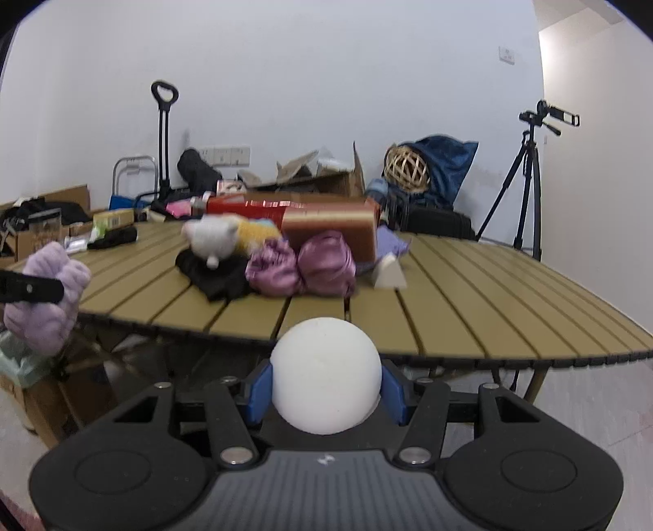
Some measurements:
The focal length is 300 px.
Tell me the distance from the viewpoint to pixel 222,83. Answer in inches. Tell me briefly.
From the viewpoint of this photo, pixel 222,83 is 41.8 inches away.
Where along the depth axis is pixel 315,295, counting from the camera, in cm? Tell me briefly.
Relative to the camera, pixel 315,295 sits at a depth of 31.8 centimeters.
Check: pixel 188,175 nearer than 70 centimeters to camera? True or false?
false
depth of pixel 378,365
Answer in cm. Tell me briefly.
Pixel 378,365 lies at roughly 12.7 centimeters from the camera.
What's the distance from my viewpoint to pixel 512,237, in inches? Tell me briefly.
The range from the camera to pixel 512,237 is 49.0 inches.
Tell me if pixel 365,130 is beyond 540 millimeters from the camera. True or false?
true
